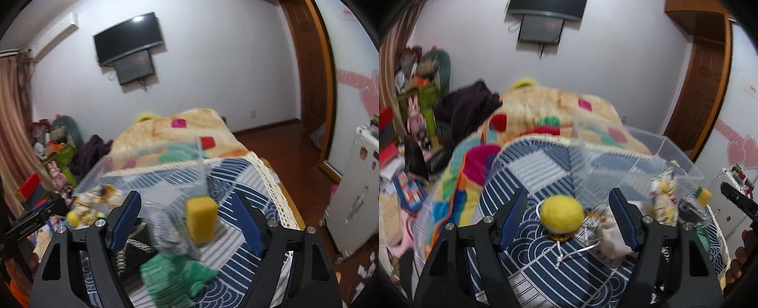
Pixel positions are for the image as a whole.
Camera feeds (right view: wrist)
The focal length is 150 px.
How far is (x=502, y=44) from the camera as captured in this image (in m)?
1.010

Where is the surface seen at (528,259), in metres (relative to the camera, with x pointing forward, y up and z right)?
(0.117, -0.109, -0.042)

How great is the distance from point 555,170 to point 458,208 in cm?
26.5

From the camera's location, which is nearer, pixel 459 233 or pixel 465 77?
pixel 459 233

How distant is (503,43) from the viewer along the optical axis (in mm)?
1011

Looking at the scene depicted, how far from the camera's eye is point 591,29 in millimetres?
1082

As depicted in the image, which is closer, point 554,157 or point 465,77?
point 554,157

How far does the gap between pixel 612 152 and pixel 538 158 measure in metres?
0.174

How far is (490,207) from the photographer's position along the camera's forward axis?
0.516 ft

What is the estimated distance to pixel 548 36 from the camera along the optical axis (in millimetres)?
1021

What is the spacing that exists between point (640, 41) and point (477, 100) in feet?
5.913

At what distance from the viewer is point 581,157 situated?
175 mm

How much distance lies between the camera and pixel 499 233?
0.061 m

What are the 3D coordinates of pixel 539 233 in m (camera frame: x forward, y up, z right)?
(0.145, -0.092, -0.033)

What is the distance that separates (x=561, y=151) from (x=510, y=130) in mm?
358

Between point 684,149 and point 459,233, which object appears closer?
point 459,233

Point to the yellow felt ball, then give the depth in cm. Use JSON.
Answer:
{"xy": [561, 213], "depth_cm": 13.4}

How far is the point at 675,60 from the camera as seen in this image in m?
1.367
